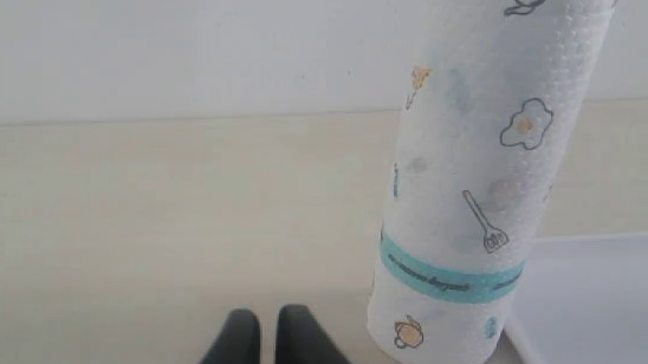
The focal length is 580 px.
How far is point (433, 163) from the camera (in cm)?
27.7
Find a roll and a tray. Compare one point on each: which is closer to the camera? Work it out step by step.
Roll: pixel (478, 200), depth ≈ 27.4 cm
Tray: pixel (589, 353), depth ≈ 34.8 cm
Compare the depths: 27.4 < 34.8
Answer: roll
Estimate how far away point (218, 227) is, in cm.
47.4
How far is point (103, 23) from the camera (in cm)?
59.0
